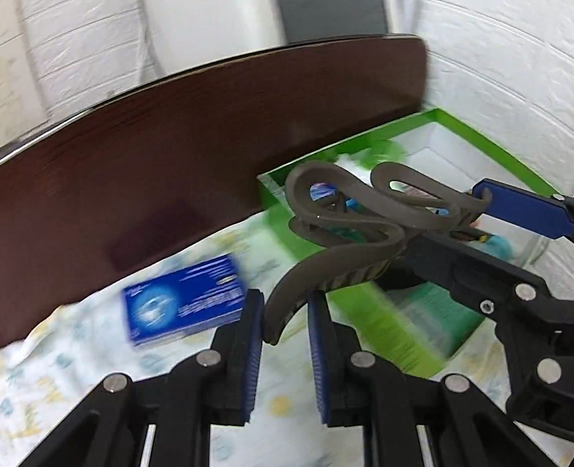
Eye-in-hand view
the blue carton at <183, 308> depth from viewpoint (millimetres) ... 241
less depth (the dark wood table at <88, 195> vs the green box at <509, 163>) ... dark wood table
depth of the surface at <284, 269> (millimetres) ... 287
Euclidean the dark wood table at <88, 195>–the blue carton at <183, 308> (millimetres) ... 119
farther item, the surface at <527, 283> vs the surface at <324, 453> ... surface at <324, 453>
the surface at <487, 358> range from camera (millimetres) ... 214
